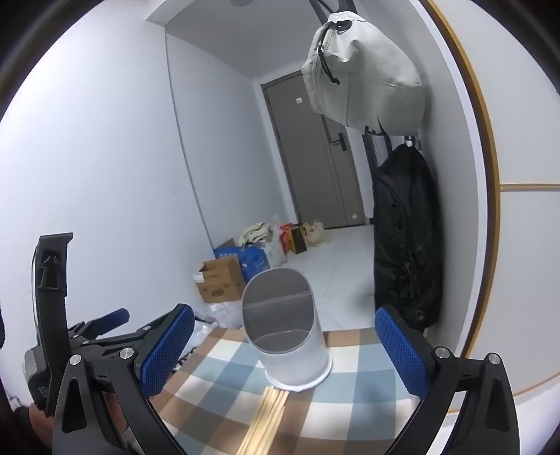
Operator: From this vantage point, how far off is the surface at (285, 185)?
Robot: 264 centimeters
Operator: distance camera the surface at (348, 152)
Robot: 222 centimeters
Operator: Would you say the surface at (322, 156) or the surface at (236, 112) is farther from the camera?
Robot: the surface at (322, 156)
Operator: At what distance from the camera does the surface at (147, 142) appear?
Robot: 102 centimeters
Operator: Along the camera's optical axis, how much farther is the surface at (321, 230) than the surface at (444, 378)?
Robot: 213 centimeters
